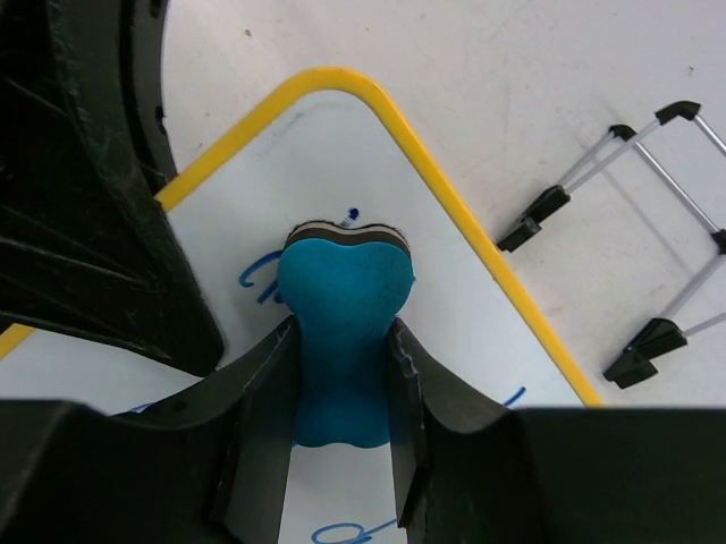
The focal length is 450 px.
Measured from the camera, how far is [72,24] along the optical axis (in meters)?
0.099

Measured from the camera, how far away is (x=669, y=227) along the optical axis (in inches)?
15.66

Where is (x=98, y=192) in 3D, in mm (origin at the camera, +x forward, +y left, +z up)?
(122, 73, 24)

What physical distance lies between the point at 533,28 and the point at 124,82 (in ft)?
1.305

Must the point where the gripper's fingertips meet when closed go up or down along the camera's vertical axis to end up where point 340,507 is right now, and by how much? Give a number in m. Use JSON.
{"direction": "down", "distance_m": 0.080}

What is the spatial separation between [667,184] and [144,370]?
44.7 centimetres

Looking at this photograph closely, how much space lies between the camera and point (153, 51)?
13.6 centimetres

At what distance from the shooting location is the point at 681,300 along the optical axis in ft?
1.266

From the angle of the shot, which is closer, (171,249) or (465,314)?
(171,249)

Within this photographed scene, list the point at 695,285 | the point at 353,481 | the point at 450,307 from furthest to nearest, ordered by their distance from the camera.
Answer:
1. the point at 695,285
2. the point at 353,481
3. the point at 450,307

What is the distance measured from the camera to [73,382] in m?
0.155

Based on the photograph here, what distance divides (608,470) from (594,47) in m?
0.482

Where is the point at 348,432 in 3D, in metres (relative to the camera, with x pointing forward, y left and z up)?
(0.137, 0.005, -0.048)

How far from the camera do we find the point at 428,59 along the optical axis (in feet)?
1.276

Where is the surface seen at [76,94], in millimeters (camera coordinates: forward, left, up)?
(103, 68, 43)

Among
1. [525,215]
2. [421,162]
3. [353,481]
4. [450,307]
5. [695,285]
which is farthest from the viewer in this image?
[695,285]

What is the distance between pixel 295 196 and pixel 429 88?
0.983ft

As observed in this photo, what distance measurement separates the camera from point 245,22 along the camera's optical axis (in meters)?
0.375

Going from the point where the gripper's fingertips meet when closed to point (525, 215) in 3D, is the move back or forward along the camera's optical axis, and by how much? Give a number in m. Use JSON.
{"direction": "forward", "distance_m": 0.217}

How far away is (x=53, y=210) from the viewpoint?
0.123 m

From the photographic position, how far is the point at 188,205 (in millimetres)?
134

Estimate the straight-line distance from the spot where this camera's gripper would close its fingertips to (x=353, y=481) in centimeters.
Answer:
7.4

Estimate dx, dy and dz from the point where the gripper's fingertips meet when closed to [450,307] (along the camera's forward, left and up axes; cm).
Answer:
(0.4, -3.6, 0.7)

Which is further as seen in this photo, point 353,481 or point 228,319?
point 353,481

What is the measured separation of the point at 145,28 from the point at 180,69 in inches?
10.70

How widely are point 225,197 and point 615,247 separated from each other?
36.9 cm

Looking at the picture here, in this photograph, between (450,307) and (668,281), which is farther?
(668,281)
